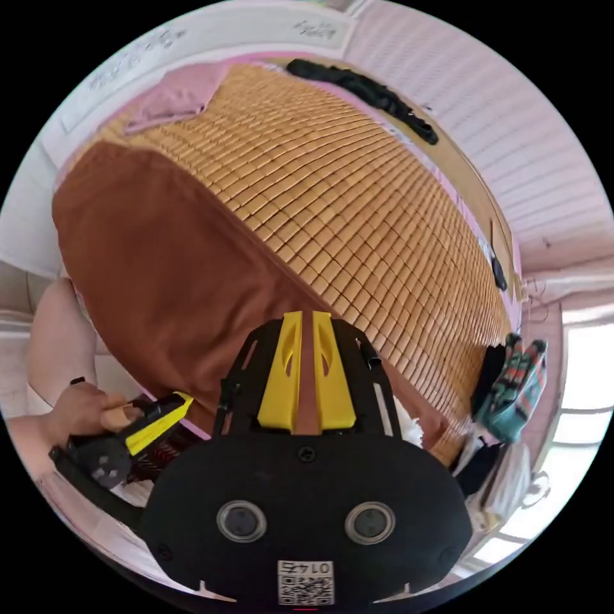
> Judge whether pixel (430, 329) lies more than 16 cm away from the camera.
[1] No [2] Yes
2
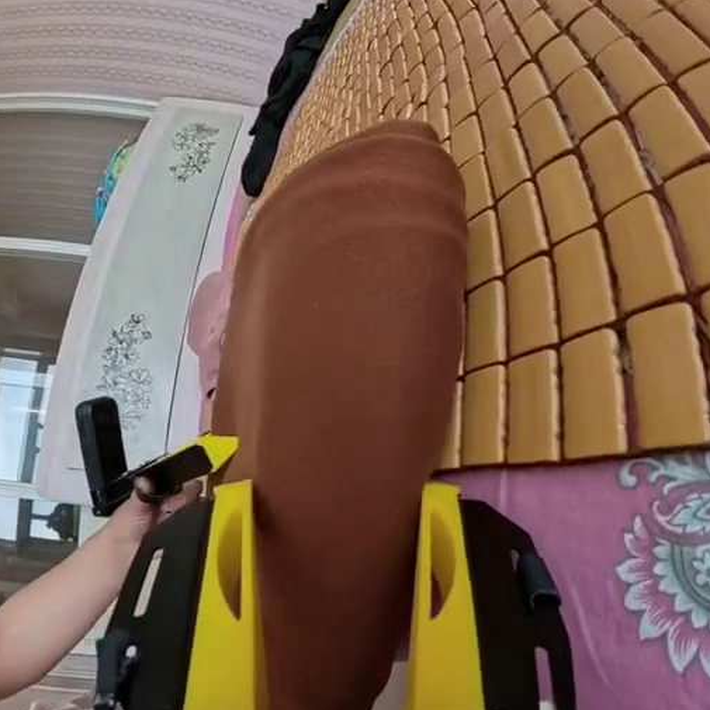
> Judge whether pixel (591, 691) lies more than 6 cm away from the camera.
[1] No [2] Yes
2
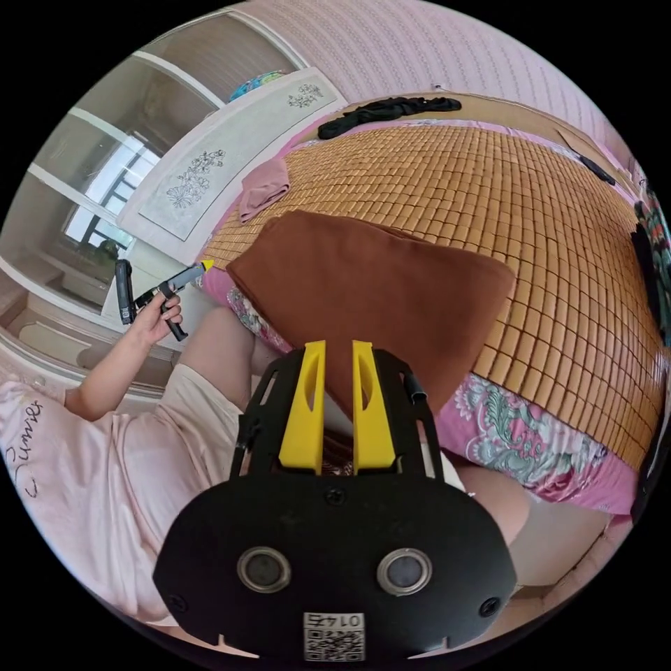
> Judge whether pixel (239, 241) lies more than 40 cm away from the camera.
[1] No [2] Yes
2
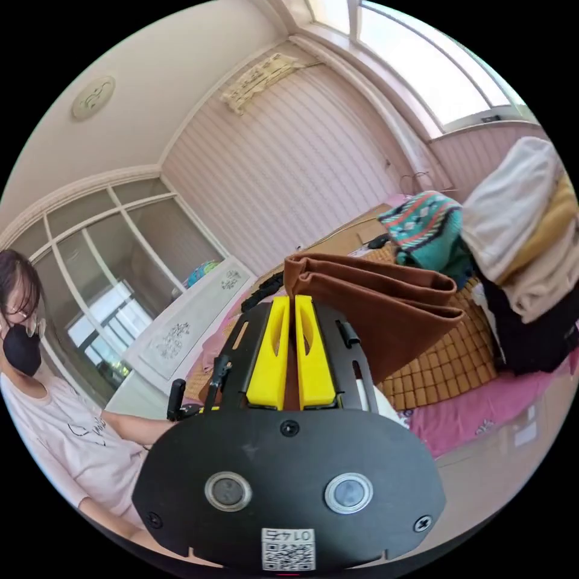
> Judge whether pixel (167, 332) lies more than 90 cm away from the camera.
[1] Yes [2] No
1
